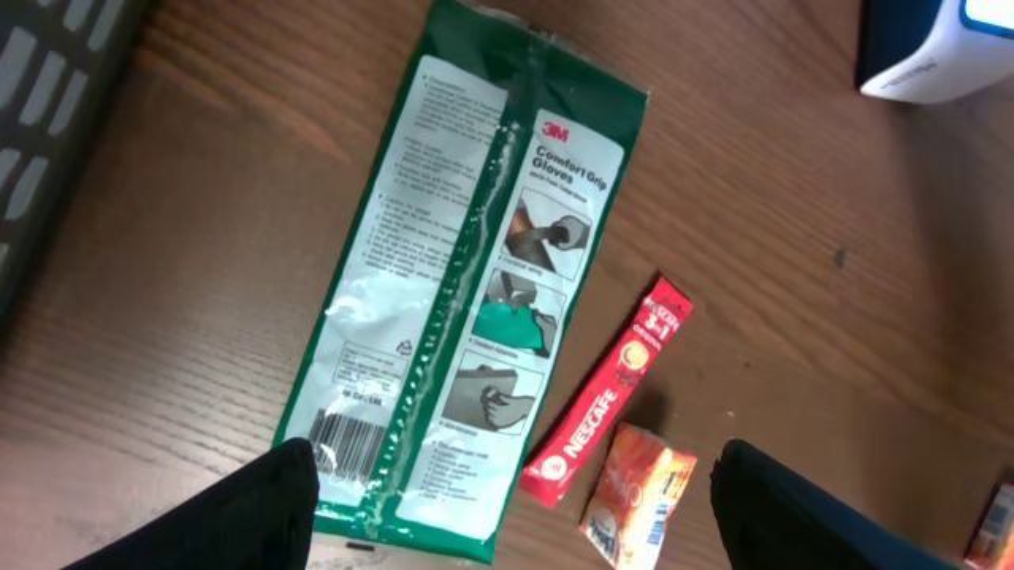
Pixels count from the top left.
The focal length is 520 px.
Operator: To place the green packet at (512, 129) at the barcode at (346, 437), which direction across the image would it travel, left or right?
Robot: left
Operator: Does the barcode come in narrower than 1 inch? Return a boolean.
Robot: False
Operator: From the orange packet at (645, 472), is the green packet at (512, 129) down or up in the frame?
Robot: up
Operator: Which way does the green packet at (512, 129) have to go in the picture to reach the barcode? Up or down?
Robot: down
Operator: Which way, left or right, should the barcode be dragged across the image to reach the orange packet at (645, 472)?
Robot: right
